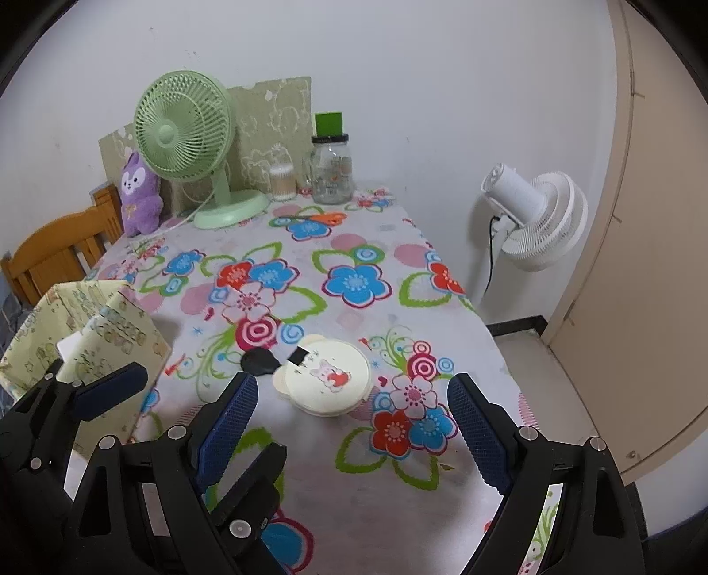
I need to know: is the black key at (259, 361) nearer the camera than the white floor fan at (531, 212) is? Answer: yes
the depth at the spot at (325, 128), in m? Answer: 0.426 m
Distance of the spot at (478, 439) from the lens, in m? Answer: 0.078 m
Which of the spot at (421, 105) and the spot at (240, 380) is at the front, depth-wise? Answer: the spot at (240, 380)
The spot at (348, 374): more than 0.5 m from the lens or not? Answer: no
